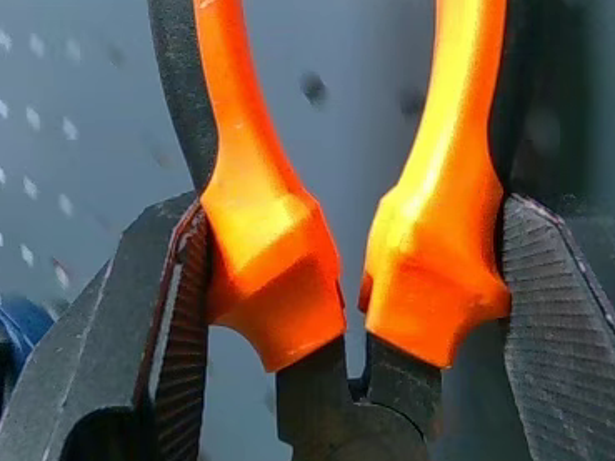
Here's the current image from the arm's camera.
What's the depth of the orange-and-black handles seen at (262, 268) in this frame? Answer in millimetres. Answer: Around 82 mm.
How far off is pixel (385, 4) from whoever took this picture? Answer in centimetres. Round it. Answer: About 13 cm.
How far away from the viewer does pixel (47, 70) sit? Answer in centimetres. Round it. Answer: 22 cm or so.
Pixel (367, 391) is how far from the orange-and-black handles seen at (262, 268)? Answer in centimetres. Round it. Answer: 2 cm
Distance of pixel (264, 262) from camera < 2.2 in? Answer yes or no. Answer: no
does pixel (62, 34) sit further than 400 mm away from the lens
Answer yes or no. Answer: no
